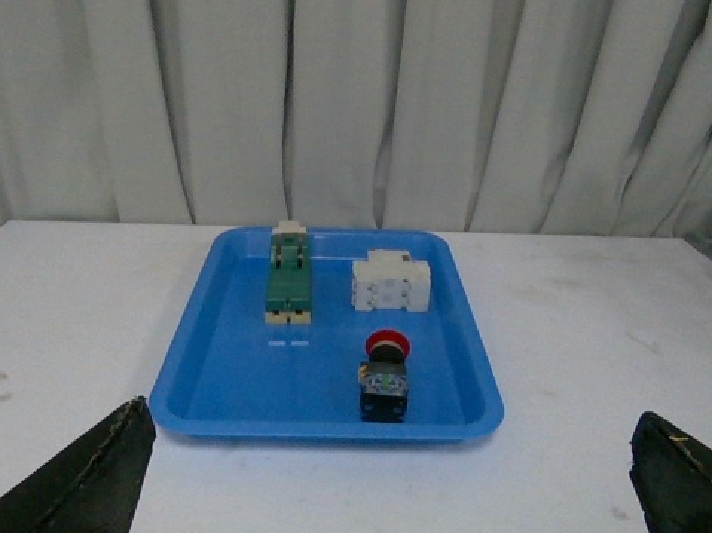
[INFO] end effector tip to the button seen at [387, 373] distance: 36.7 centimetres
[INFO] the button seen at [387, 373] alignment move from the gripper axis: right 3.7 centimetres and down 22.4 centimetres
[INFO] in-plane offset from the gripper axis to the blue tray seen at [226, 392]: left 9.4 centimetres and down 25.7 centimetres
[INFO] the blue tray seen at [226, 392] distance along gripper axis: 30.4 centimetres
